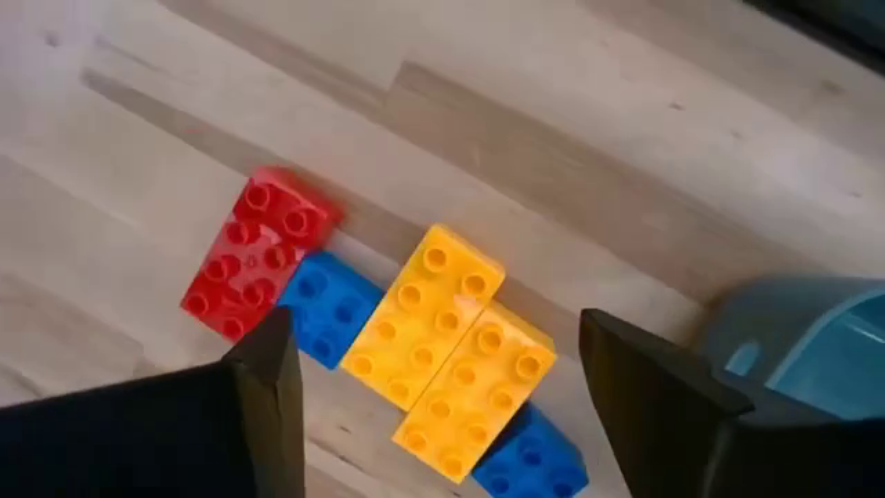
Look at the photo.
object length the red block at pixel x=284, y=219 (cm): 6.5
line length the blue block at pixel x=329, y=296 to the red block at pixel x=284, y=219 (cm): 3.2
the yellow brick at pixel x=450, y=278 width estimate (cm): 3.1
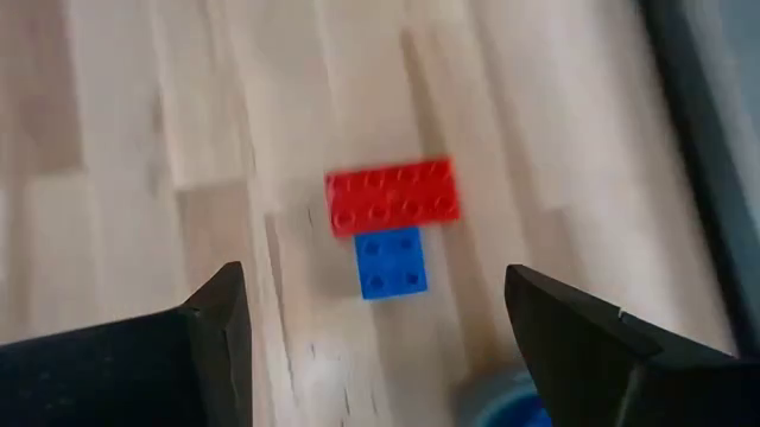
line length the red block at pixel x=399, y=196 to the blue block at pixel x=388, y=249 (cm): 2.7
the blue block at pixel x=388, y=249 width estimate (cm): 3.1
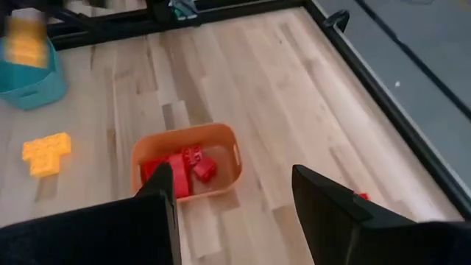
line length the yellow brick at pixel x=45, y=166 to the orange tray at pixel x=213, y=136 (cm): 27.0
